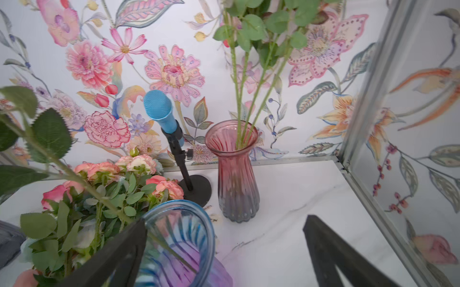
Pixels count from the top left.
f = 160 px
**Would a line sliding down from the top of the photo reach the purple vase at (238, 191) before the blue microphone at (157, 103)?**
No

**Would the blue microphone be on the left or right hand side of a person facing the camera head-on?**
Right

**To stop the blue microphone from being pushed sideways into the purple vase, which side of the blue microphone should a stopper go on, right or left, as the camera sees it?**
Right

